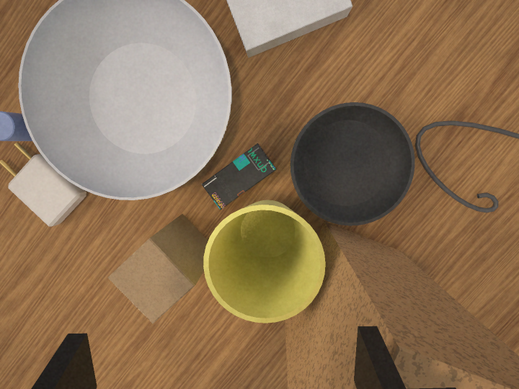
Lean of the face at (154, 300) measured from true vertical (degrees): 90
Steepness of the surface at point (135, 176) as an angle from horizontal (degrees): 42
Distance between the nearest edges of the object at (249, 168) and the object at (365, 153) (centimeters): 1.3
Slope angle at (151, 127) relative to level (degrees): 0
